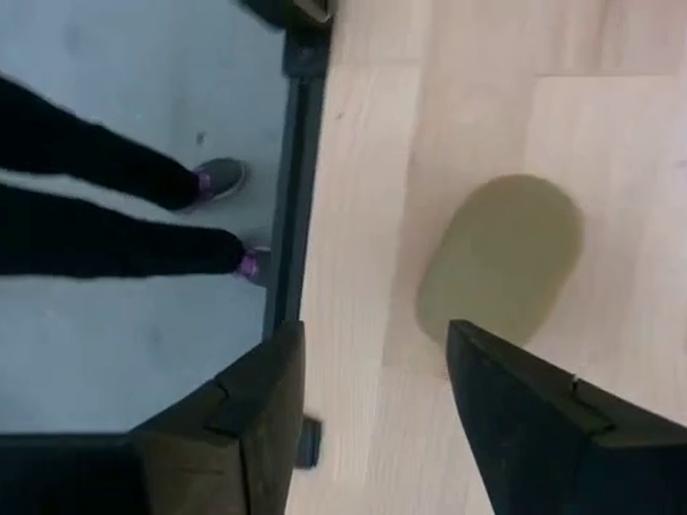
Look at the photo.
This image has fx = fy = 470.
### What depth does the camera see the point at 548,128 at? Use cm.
18.4

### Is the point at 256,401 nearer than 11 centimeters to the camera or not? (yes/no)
Yes

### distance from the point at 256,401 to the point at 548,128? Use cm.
16.7

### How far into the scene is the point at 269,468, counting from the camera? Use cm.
7.1

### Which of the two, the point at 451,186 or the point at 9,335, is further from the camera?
point at 9,335

